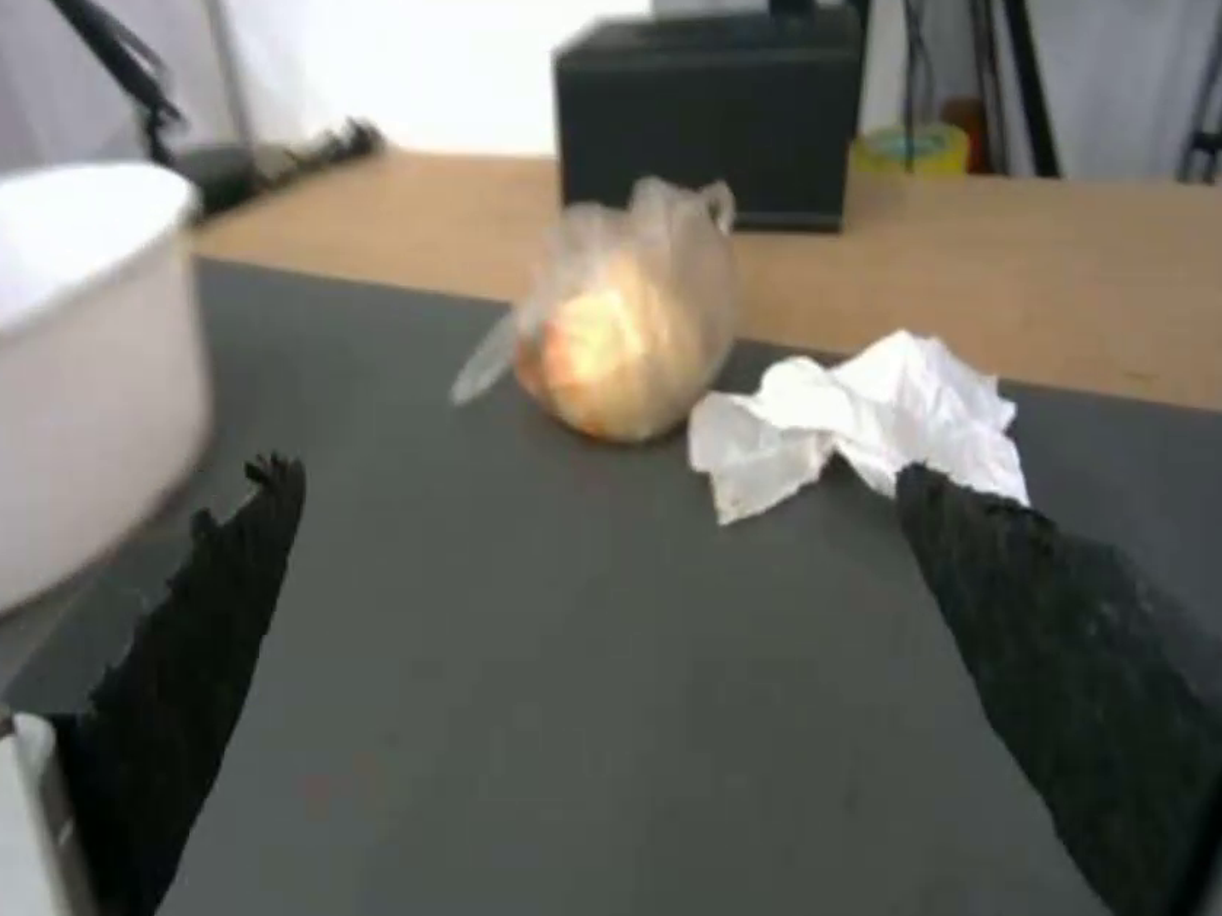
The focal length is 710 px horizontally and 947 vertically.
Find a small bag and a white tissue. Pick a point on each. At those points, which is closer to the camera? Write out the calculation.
Small bag: pixel (619, 340), depth: about 31.0 cm
White tissue: pixel (900, 405), depth: about 28.0 cm
Compare the depths: 28.0 < 31.0
Answer: white tissue
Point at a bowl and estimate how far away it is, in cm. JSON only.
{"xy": [26, 401], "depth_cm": 25.7}
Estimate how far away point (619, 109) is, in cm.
50.0
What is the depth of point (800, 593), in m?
0.245
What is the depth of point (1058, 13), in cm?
225.4
